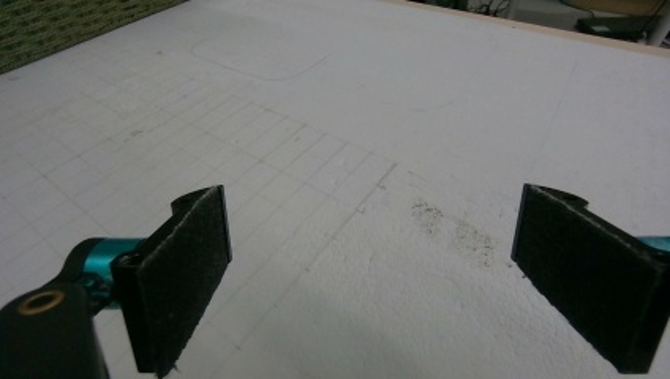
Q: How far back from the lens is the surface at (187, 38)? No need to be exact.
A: 15 inches
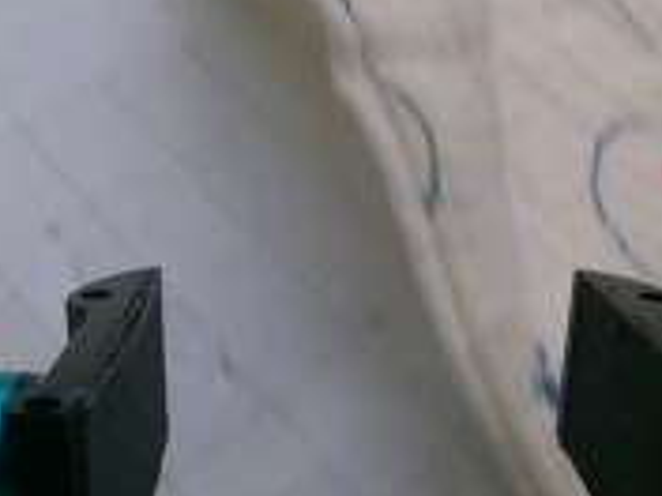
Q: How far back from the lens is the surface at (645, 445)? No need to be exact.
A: 3 inches
